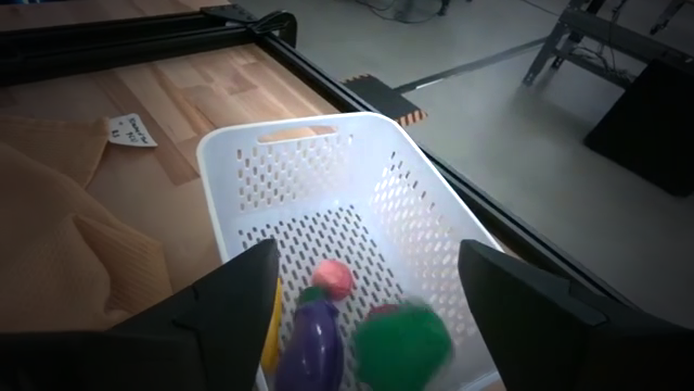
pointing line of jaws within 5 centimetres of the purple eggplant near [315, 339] nope
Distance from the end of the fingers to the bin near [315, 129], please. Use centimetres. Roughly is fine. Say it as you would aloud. seventeen centimetres
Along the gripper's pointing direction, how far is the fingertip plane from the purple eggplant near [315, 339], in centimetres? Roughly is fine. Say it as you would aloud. five centimetres
